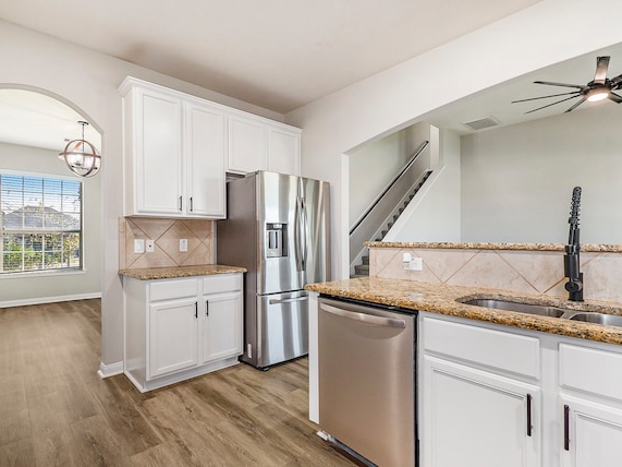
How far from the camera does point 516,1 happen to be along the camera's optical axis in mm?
2350

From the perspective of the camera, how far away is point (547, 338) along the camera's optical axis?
121 cm

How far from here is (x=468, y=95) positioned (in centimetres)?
272

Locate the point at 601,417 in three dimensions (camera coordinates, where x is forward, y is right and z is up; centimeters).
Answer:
(111, 94, -60)

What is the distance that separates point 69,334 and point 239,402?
2.96 metres

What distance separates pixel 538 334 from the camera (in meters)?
1.23

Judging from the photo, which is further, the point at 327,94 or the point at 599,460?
the point at 327,94

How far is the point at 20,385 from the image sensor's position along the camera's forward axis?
8.68 feet

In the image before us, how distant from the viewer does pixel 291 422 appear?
2198 millimetres

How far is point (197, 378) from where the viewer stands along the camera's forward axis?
9.43 ft

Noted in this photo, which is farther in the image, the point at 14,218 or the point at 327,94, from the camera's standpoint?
the point at 14,218

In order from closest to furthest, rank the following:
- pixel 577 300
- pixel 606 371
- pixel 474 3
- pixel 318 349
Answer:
pixel 606 371
pixel 577 300
pixel 318 349
pixel 474 3

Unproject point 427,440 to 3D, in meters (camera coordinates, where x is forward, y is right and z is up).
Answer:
(1.52, 0.53, -0.94)

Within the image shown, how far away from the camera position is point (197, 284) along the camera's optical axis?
2.86 metres

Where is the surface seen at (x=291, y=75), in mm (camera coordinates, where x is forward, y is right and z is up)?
(3393, -206, 1616)

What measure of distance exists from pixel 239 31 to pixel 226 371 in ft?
9.59

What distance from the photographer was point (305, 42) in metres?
2.81

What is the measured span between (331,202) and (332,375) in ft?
7.35

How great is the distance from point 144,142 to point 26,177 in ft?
15.5

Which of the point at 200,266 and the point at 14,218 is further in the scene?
the point at 14,218

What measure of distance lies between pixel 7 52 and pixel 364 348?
3.31m

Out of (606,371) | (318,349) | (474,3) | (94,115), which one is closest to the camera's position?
(606,371)

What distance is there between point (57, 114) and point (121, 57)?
82.9 inches
